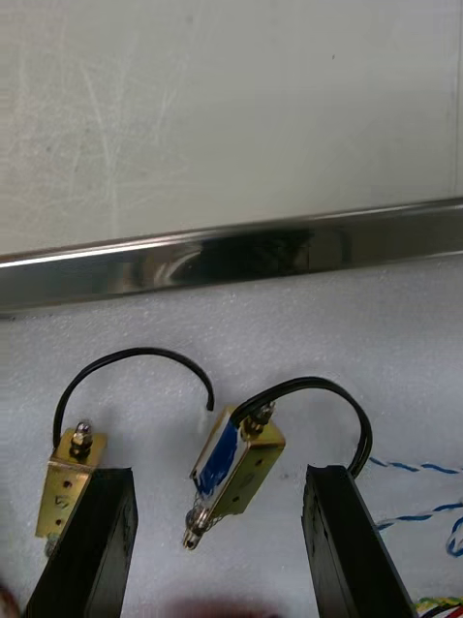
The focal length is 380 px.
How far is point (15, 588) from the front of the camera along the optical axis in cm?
14.2

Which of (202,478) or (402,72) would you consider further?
(202,478)

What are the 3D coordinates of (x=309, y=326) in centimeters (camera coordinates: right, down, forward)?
(2.4, 0.5, 11.7)

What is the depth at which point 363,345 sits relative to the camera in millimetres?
120

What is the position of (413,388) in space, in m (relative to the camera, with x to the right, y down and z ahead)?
(0.059, 0.026, 0.125)

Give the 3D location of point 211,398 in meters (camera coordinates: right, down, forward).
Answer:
(-0.006, 0.029, 0.123)

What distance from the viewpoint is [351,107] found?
10.2 cm

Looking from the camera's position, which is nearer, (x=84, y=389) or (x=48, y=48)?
(x=48, y=48)

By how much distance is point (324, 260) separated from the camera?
10.5cm

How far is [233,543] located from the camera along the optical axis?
0.460 feet

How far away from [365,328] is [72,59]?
0.367 ft

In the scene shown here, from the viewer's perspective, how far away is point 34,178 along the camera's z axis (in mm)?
104

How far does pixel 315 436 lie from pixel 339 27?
0.120m

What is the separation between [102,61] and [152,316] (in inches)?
2.77

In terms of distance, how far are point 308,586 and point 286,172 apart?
0.494 feet

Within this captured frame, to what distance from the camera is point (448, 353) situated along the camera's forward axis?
121mm

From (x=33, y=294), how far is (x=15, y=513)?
0.084m

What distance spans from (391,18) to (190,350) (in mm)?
106

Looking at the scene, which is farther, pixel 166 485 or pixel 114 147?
pixel 166 485

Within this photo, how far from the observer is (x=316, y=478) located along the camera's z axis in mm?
97

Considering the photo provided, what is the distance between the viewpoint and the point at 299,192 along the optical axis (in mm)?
108
